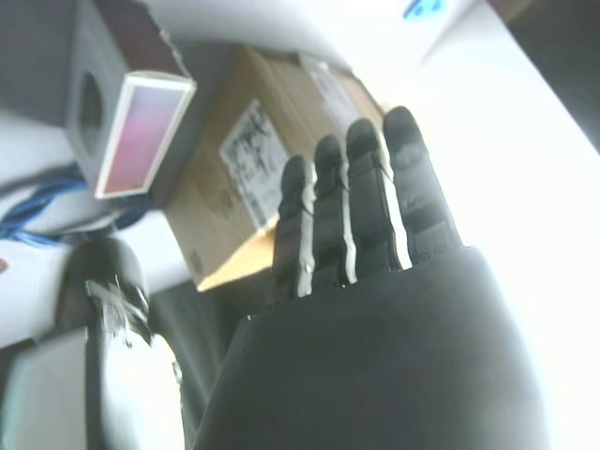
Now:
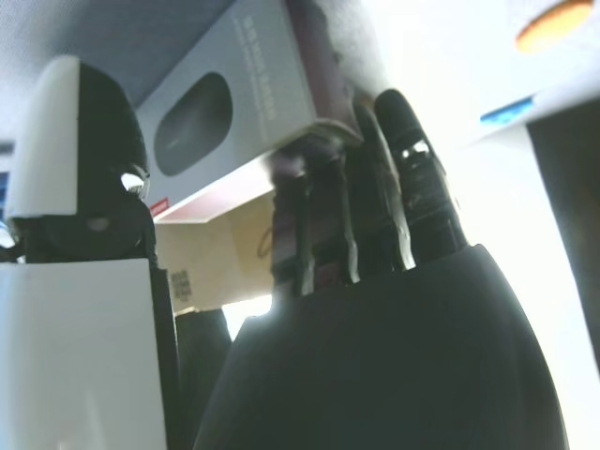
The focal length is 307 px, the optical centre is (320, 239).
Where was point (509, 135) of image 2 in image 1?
[469, 21]
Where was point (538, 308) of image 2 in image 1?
[562, 190]
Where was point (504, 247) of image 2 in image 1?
[504, 138]
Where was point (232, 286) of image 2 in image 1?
[222, 249]
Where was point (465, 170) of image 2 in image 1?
[439, 74]
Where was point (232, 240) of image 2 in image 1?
[209, 212]
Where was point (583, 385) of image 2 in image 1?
out of view
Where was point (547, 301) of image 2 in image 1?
[570, 178]
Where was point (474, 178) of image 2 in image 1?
[450, 79]
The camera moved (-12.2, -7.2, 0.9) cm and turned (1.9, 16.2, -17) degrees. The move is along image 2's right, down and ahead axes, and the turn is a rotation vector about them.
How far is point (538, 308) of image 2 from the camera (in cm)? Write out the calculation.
Match in image 1: (562, 190)
Lens distortion: small
Corrected for the turn = (562, 190) rotated by (-1.9, -16.2, 17) degrees = (447, 257)
Parallax in x = 447 − 538 = -91 px
Pixels from centre = 447 − 320 = 127 px
Depth = (focal length × move right − pixels from centre × move ahead) / parallax = (307 × (-12.2) − 127 × 0.9) / (-91) = (-3745.4 − 114.3) / (-91) = -3859.7 / (-91) = 42.4 cm
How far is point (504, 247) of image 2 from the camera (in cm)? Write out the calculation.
Match in image 1: (504, 138)
Lens distortion: small
Corrected for the turn = (504, 138) rotated by (-1.9, -16.2, 17) degrees = (417, 199)
Parallax in x = 417 − 504 = -87 px
Pixels from centre = 417 − 320 = 97 px
Depth = (focal length × move right − pixels from centre × move ahead) / parallax = (307 × (-12.2) − 97 × 0.9) / (-87) = (-3745.4 − 87.3) / (-87) = -3832.7 / (-87) = 44.1 cm
